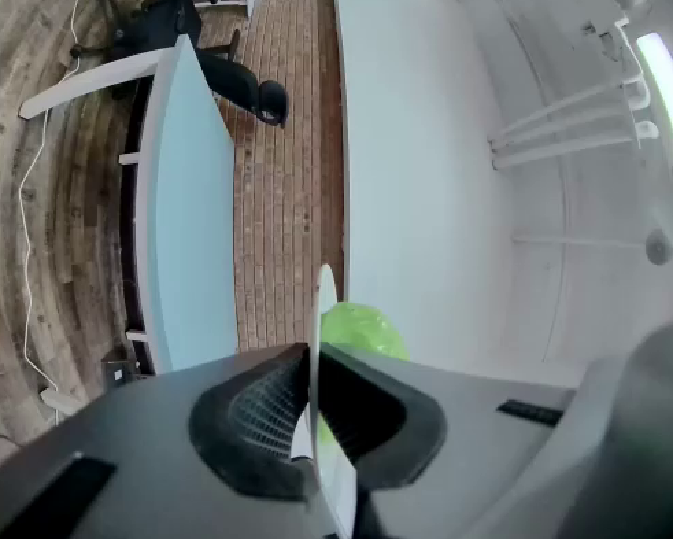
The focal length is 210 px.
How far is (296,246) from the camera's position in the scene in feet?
3.864

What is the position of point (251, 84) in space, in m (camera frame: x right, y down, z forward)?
(-0.309, -0.704, 0.561)

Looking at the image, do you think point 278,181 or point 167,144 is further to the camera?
point 278,181

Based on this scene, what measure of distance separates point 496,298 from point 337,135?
6.058 ft

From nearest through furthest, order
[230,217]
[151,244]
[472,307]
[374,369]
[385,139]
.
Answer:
[374,369]
[151,244]
[230,217]
[385,139]
[472,307]

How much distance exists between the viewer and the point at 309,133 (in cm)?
108.4

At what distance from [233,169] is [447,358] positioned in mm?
2029

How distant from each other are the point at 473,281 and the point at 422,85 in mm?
1505

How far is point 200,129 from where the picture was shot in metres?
0.478

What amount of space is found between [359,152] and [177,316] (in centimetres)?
114.3

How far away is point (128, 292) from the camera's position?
0.985 m

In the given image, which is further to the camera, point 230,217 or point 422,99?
point 422,99

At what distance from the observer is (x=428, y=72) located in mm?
1113

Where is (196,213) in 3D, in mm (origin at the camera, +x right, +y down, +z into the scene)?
(-428, -167, 532)

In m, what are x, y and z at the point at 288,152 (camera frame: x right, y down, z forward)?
(-0.272, -0.683, 1.071)

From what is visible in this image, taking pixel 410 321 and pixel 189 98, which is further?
pixel 410 321

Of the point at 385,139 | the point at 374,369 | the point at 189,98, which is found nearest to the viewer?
the point at 374,369

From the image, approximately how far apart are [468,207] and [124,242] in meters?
2.377

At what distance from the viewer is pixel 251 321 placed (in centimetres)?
116.7

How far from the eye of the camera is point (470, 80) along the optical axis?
1.243 meters

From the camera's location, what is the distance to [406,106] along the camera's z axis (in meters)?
1.103

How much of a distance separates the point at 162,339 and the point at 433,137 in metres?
1.700

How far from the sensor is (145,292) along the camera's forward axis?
0.301 meters
